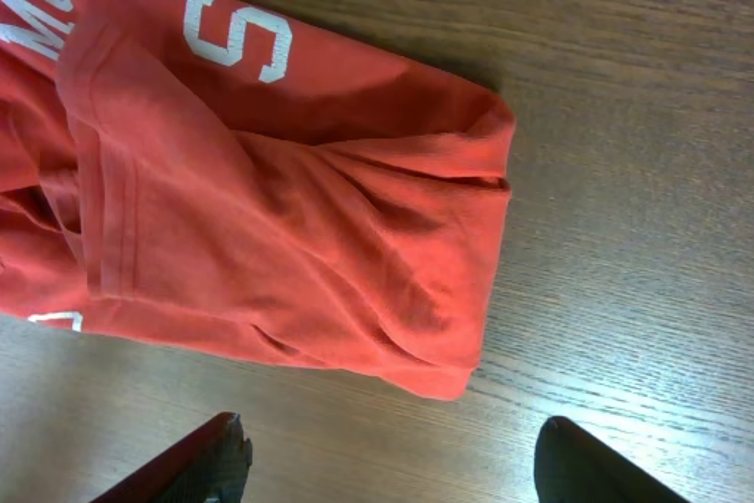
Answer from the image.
> how to center the jaws on the T-shirt at <214, 189>? left or right, up or down, how much
(in centimetres)
7.4 cm to the left, 1.7 cm up
> From the fingertips, how far forward (along the gripper axis) is the T-shirt at <214, 189>? (in centimetres)
12.2 cm
